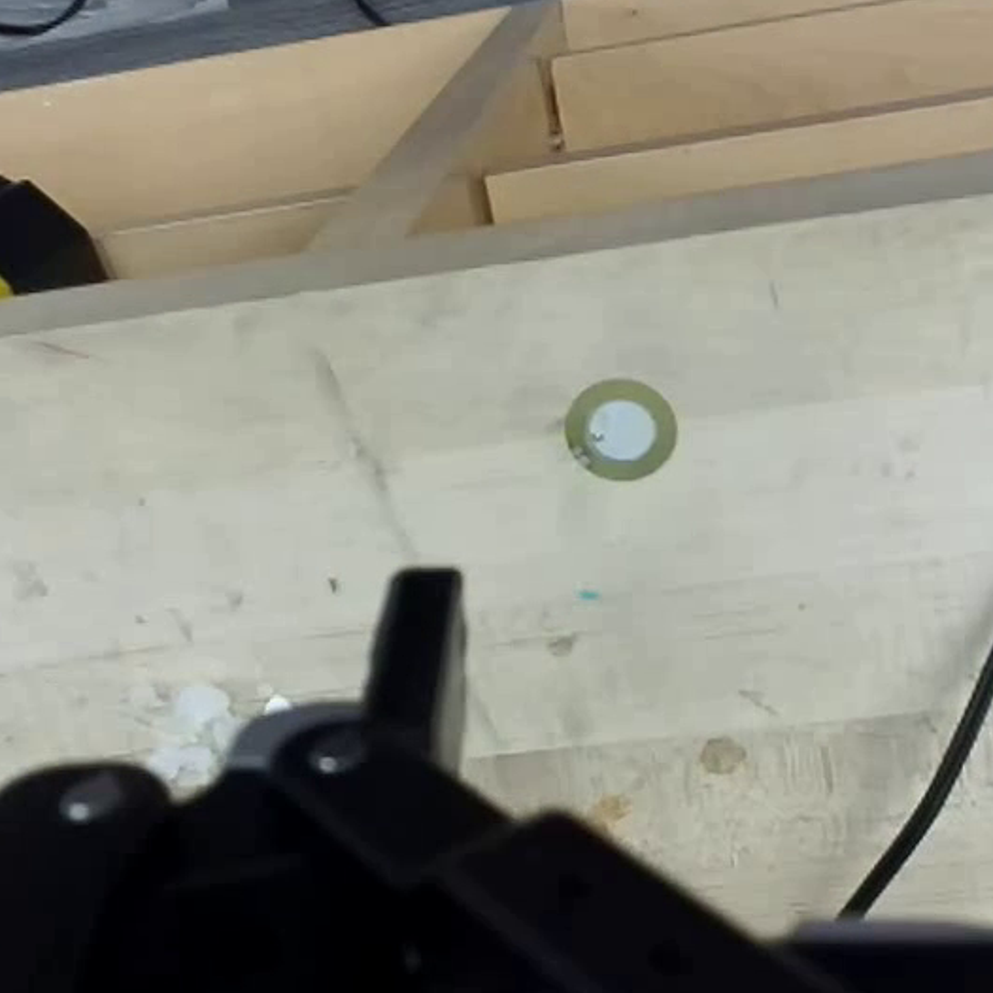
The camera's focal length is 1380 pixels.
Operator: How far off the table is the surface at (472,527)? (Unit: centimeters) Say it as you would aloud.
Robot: Zero centimetres.
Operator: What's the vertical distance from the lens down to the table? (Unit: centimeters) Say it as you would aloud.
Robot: Thirty-one centimetres.
